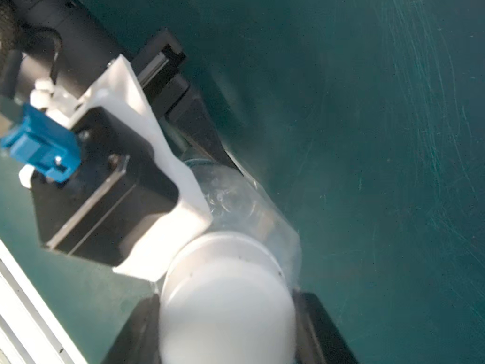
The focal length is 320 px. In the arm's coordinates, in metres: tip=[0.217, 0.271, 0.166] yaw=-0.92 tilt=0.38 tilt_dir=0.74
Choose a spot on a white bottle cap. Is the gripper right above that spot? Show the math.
White bottle cap: at (228, 341)
Spot straight below the gripper: (217, 317)
Offset right in the image ≈ 0.004 m
Offset up in the image ≈ 0.000 m
Image right, in the arm's axes = (cos(yaw), sin(yaw)) = (cos(-0.92), sin(-0.92)) = (0.606, -0.796)
Image up, in the arm's axes = (-sin(yaw), cos(yaw)) = (0.796, 0.606)
Move = offset right × image right + offset up × image up = 0.004 × (0.606, -0.796) + 0.000 × (0.796, 0.606) = (0.002, -0.003) m
Target = tip + move = (0.217, 0.271) + (0.002, -0.003) = (0.219, 0.268) m
Distance to move = √(0.002² + (-0.003)²) = 0.004 m
Lined up (within 0.02 m)? 0.004 < 0.02, so yes
